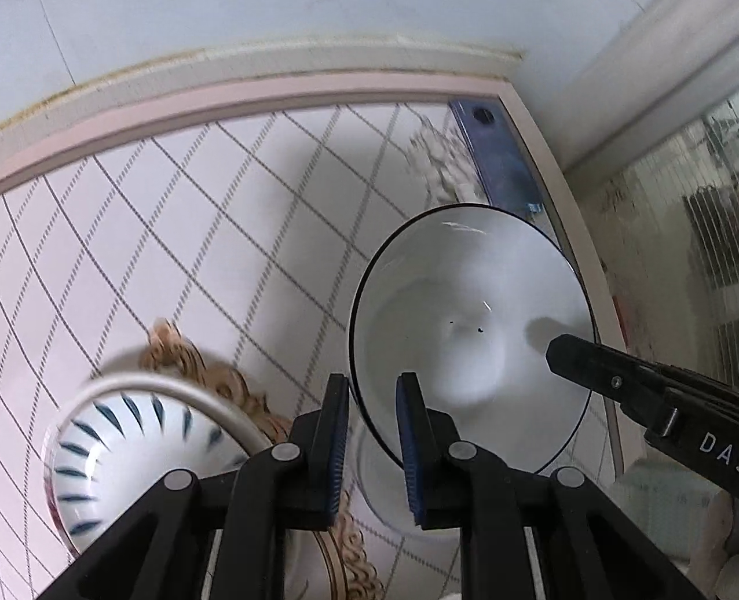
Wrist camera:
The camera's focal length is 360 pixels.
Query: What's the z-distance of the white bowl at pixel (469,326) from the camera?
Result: 19.5 cm
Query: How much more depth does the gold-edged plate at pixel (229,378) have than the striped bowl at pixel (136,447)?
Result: 5.6 cm
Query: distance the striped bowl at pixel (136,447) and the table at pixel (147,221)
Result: 19.0 cm
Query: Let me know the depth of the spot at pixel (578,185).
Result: 48.0 cm
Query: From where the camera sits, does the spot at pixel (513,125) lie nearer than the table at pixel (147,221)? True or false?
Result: False
